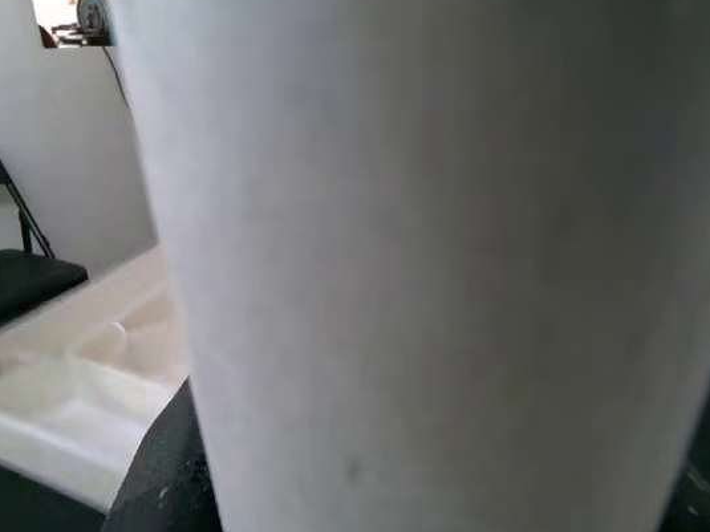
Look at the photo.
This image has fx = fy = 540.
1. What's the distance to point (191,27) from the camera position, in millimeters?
about 46 millimeters
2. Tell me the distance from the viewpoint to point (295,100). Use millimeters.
about 46 millimeters
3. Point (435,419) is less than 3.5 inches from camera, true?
yes
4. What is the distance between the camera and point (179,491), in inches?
about 2.5 inches
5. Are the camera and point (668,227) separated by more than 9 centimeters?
no
